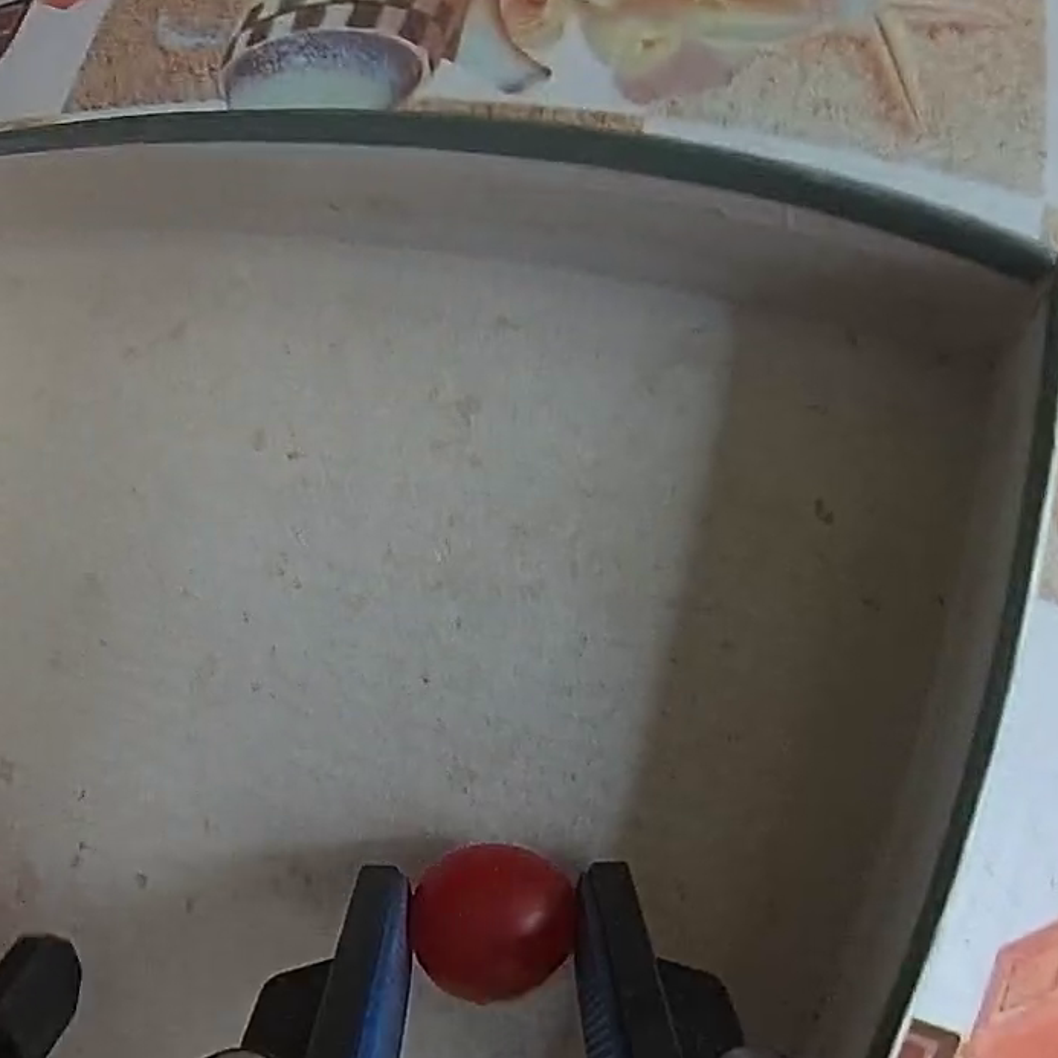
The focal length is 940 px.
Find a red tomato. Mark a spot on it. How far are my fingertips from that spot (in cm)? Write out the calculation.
Where the fingertips would meet: pixel (495, 919), depth ≈ 12.9 cm
Red tomato: pixel (489, 910), depth ≈ 11.4 cm
Forward = object depth − fingertip depth = 11.4 − 12.9 = -1.5 cm
Right of the fingertips ≈ -0.1 cm
Down from the fingertips ≈ -0.5 cm
Distance = √(forward² + right² + down²) = √((-1.5)² + (-0.1)² + (-0.5)²) = 1.6 cm
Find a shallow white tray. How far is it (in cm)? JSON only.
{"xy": [234, 524], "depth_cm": 14.8}
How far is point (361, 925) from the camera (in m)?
0.104
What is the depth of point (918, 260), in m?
0.099
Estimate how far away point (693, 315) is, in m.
0.129
